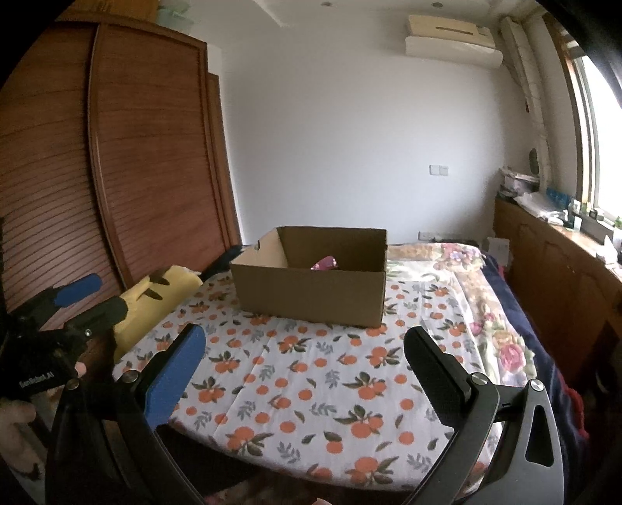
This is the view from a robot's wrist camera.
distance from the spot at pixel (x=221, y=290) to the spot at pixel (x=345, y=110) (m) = 1.827
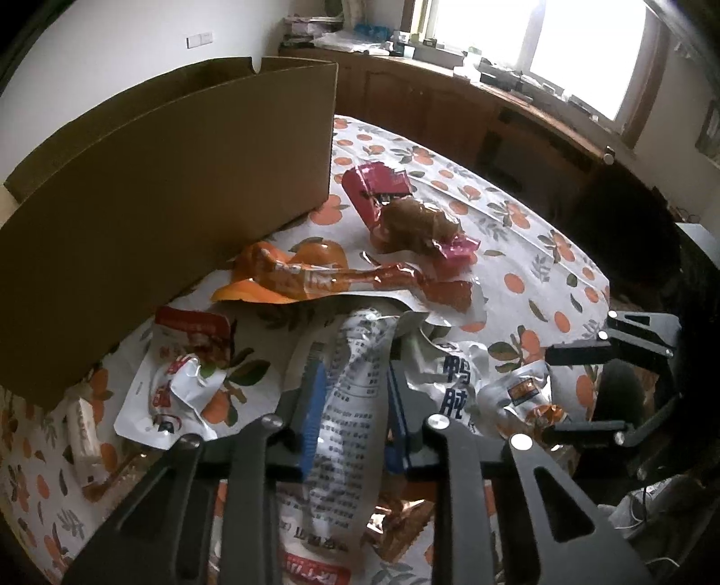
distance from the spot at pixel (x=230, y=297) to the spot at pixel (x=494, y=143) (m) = 1.324
